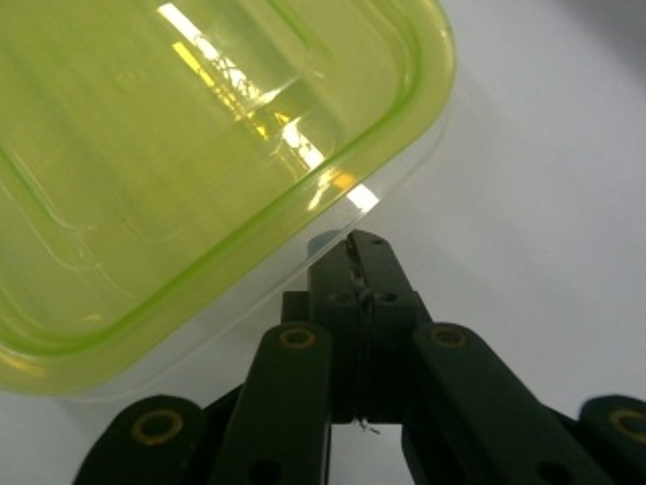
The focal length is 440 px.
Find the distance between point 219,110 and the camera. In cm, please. From the lens, point 219,110 is about 13.2 centimetres away.
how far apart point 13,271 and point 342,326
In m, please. The estimated distance from point 342,326 to point 13,271 is 0.101 metres.
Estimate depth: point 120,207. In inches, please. The estimated depth of point 120,207 from the camera is 5.0 inches.
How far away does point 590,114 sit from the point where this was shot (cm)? Point 590,114 appears at a camera distance of 14.6 centimetres.
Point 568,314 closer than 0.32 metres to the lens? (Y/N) Y
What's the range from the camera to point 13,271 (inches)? Point 13,271 sits 4.7 inches from the camera.
